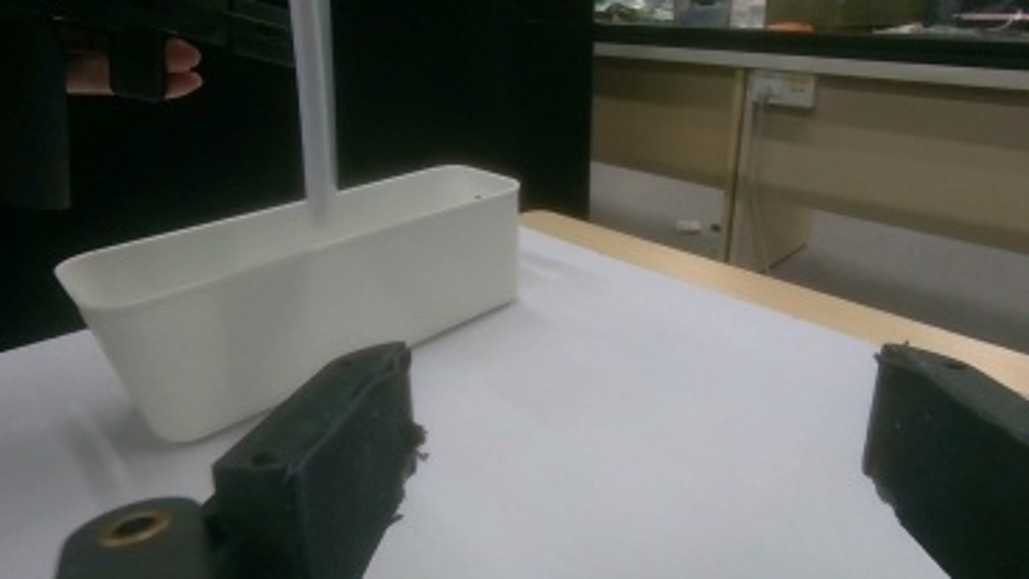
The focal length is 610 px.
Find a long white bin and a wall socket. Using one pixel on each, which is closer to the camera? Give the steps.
Long white bin: at (222, 303), depth ≈ 31.9 cm
Wall socket: at (781, 90), depth ≈ 164.7 cm
Compare the depths: 31.9 < 164.7
Closer to the camera: long white bin
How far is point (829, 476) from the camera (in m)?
0.311
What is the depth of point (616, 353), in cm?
41.6
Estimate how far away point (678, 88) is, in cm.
178.9
